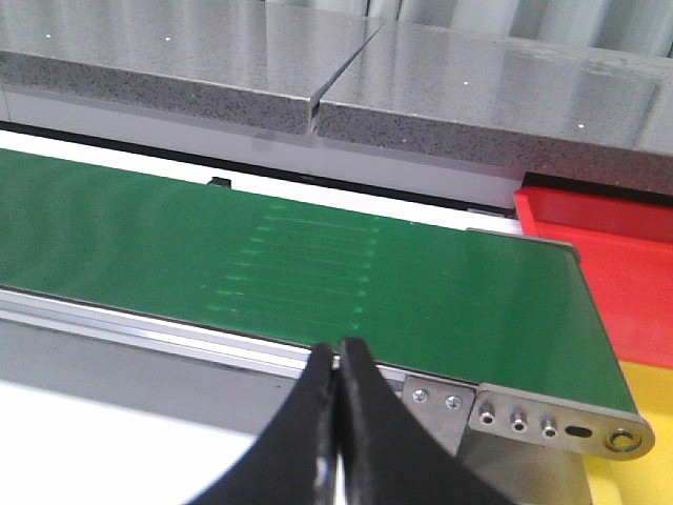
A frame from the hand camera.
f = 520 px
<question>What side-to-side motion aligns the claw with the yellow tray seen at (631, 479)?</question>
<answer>right: 16.2 centimeters</answer>
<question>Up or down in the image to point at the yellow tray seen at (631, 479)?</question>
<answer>down</answer>
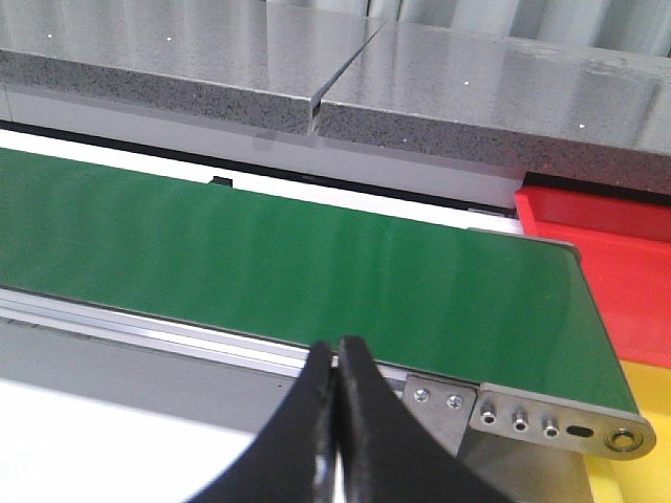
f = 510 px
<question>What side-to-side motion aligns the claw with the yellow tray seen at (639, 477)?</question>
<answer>right: 16.7 centimeters</answer>
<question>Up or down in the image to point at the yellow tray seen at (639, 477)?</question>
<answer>down</answer>
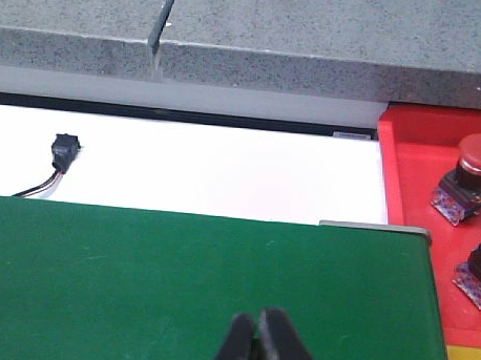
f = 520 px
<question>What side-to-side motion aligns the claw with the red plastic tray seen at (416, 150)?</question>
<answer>right: 15.5 centimeters</answer>
